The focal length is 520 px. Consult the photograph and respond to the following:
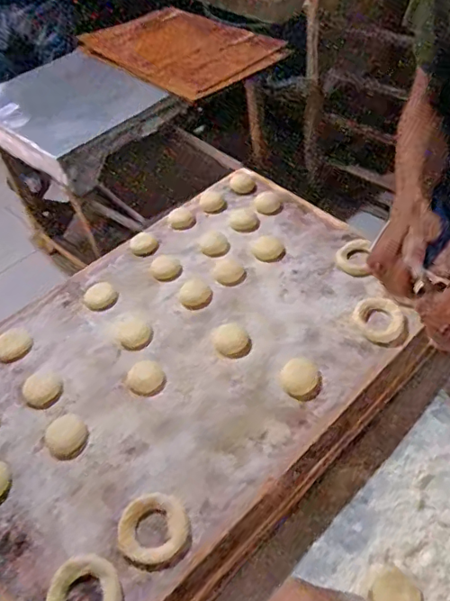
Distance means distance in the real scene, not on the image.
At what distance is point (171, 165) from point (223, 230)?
50.06 inches

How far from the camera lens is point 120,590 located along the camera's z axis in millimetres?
510

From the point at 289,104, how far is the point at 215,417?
159.1 centimetres

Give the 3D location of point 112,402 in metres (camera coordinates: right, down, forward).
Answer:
(-0.130, 0.117, 0.634)

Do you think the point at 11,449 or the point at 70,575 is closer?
the point at 70,575

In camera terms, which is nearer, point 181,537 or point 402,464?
point 181,537

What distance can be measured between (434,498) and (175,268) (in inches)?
17.26

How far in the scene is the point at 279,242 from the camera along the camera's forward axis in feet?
2.520

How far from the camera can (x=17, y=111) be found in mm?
1710

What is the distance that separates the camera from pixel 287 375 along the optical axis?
619mm

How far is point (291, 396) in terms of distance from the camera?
1.980 ft

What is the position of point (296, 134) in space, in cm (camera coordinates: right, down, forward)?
(27.9, -64.3, 194.7)

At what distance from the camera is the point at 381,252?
0.558 metres

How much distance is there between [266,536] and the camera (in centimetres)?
56.3

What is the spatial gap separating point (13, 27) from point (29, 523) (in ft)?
6.911

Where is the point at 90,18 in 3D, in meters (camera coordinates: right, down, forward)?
(-0.517, -1.087, 1.935)

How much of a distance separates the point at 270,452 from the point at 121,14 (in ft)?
6.519

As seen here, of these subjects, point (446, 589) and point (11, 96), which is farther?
point (11, 96)

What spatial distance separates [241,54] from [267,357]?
1.469 meters

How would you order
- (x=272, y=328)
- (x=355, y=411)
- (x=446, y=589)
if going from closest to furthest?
(x=446, y=589) → (x=355, y=411) → (x=272, y=328)

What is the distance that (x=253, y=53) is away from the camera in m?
1.767

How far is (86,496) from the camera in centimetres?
56.7

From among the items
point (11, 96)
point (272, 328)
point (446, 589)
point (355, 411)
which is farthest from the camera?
point (11, 96)
